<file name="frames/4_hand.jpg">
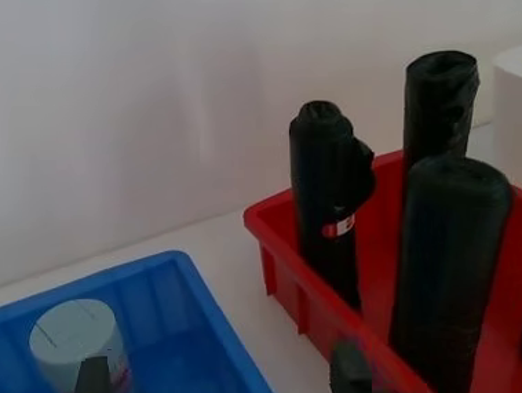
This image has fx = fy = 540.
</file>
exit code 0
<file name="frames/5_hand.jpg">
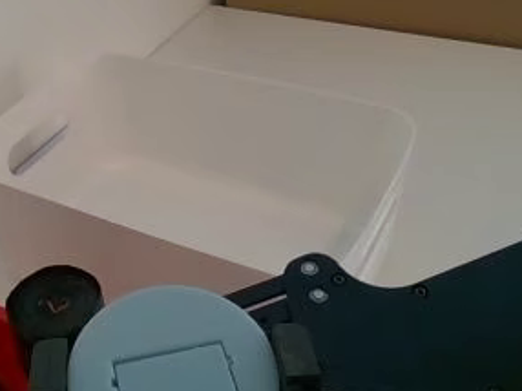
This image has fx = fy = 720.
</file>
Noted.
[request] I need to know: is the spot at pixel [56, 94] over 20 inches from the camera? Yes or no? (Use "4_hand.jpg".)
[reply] no
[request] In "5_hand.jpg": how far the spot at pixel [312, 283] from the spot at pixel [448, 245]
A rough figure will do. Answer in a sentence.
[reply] I get 15 inches.
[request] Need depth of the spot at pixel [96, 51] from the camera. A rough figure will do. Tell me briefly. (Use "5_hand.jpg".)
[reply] About 30 inches.
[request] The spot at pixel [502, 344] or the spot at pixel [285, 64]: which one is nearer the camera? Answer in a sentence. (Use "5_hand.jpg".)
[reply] The spot at pixel [502, 344] is closer.
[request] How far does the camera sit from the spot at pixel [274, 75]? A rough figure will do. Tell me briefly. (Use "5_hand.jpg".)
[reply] Somewhere near 32 inches.
